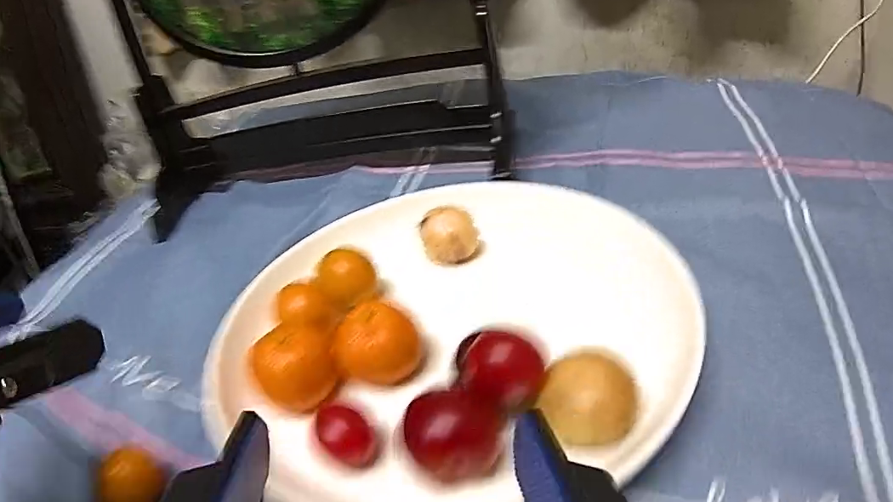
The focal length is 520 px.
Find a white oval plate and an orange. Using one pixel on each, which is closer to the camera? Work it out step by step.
White oval plate: at (568, 268), depth ≈ 29.7 cm
Orange: at (379, 349), depth ≈ 25.1 cm
Comparison: 25.1 < 29.7
Closer: orange
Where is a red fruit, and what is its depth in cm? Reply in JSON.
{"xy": [450, 430], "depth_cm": 19.2}
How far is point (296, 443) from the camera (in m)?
0.245
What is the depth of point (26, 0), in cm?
106.3
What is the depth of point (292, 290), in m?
0.290
